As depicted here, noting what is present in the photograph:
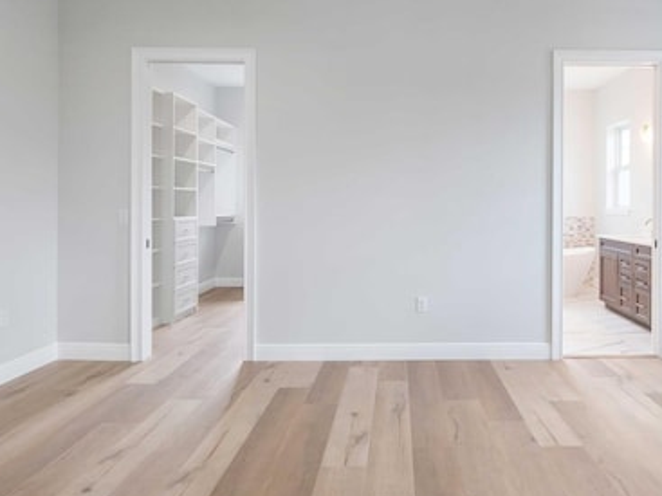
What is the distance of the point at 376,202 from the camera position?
3704 millimetres

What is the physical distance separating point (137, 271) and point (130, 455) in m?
1.70

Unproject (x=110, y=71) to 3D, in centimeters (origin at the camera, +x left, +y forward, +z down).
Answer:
(161, 388, -134)

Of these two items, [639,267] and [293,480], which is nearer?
[293,480]

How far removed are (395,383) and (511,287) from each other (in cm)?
116

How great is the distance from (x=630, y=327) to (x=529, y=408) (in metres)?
2.44

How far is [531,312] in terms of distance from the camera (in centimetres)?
361

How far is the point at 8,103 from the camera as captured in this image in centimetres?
352

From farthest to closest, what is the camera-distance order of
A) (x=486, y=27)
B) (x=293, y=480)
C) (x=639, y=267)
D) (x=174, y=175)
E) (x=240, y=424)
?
1. (x=174, y=175)
2. (x=639, y=267)
3. (x=486, y=27)
4. (x=240, y=424)
5. (x=293, y=480)

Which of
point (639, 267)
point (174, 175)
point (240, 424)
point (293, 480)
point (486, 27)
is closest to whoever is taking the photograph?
point (293, 480)

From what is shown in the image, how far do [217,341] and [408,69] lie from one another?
9.17 feet

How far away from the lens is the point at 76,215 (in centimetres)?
401

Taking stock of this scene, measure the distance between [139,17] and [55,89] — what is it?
82 cm

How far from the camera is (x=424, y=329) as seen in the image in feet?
12.2

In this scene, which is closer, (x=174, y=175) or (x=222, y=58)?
(x=222, y=58)

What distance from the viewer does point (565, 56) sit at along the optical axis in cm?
340

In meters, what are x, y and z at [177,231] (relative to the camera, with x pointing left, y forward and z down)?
(1.54, 5.43, -0.19)

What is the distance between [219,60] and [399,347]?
2.56m

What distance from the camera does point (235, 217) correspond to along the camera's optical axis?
7.40 metres

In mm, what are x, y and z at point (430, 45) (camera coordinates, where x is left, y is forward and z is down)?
(-767, 3556, -1541)

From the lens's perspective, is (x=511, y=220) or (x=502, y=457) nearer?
(x=502, y=457)

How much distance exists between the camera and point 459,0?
3492 mm

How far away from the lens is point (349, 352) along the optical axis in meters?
3.79
